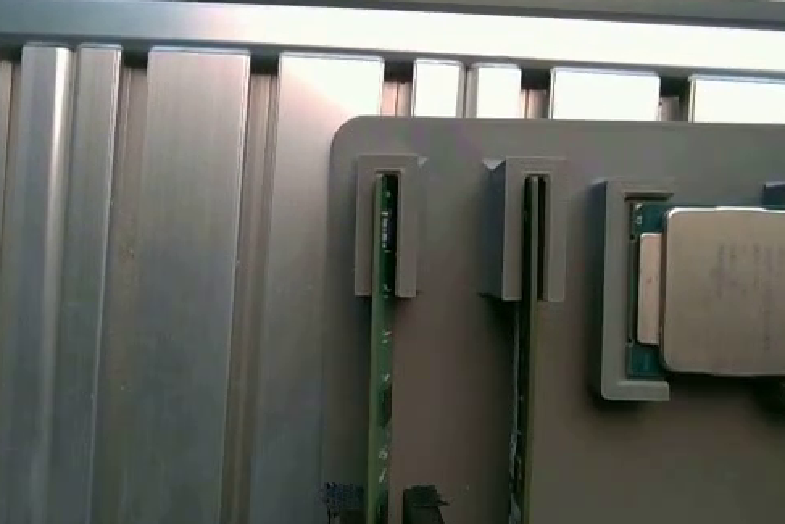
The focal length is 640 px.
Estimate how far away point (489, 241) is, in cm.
17.4
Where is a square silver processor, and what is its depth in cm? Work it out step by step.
Pixel: (737, 310)
Opposite edges: (737, 376), (740, 209)
Span in the image = sqrt((740 - 737)^2 + (376 - 209)^2) = 167 px
True span ≈ 4.3 cm
Depth = focal length * true span / span in the image = 640 * 4.3 / 167 = 16.5 cm
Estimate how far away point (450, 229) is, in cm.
17.9
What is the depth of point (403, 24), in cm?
18.8
